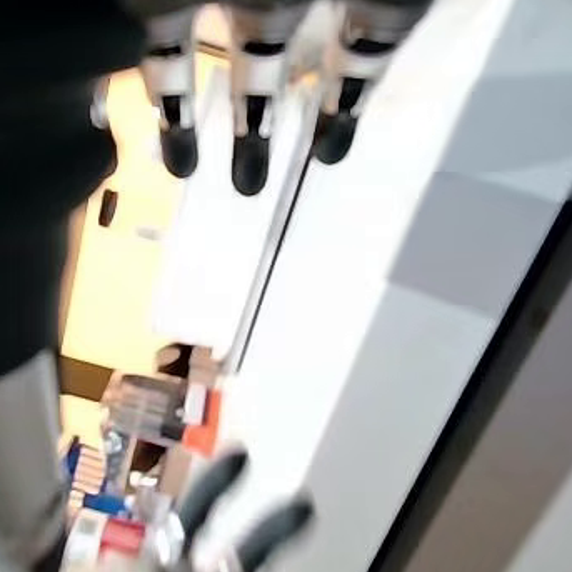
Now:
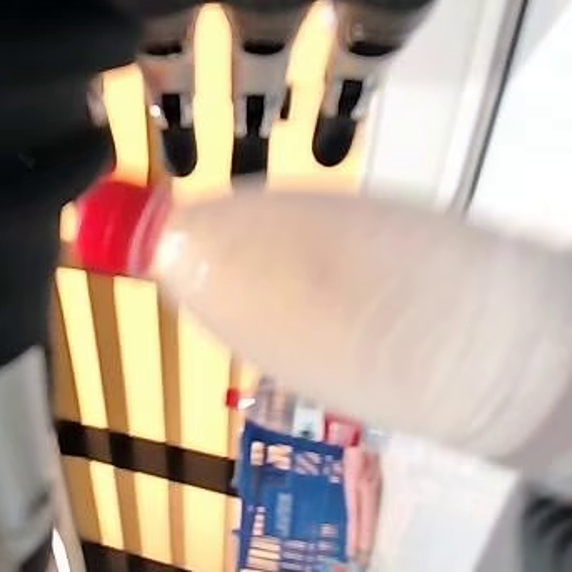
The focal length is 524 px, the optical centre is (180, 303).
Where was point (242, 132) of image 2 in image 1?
on the gripper
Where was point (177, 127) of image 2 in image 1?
on the gripper
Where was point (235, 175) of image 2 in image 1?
on the gripper
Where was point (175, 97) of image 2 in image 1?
on the gripper
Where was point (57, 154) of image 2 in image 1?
on the gripper
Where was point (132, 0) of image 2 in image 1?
on the gripper
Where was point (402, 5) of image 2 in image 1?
on the gripper
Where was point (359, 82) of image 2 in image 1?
on the gripper
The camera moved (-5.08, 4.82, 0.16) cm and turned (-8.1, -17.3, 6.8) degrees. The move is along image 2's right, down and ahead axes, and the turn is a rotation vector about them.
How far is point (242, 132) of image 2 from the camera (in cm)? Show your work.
Same point in image 1: it moves with the camera, so can't triangulate
Depth ≈ 16.8 cm
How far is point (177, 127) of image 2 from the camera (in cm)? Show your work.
Same point in image 1: it moves with the camera, so can't triangulate
Depth ≈ 16.5 cm
